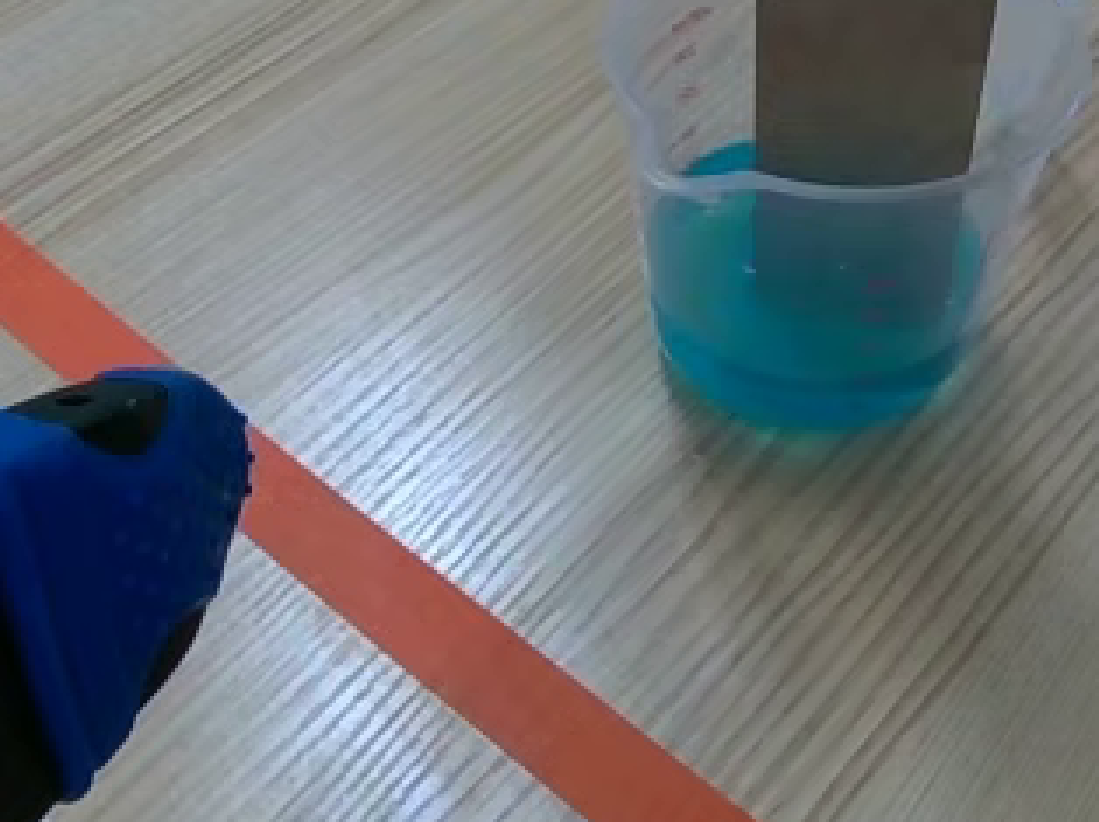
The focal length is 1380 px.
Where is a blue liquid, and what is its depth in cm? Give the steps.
Location: (817, 316)
Edge pixels: (656, 311), (971, 311)
Apparent size = 971 − 656 = 315 px
Actual size ≈ 6.8 cm
Depth = focal length × actual size / apparent size = 1380 × 6.8 / 315 = 29.8 cm
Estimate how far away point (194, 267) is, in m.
0.344
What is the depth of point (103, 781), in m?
0.259
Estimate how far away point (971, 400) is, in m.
0.318
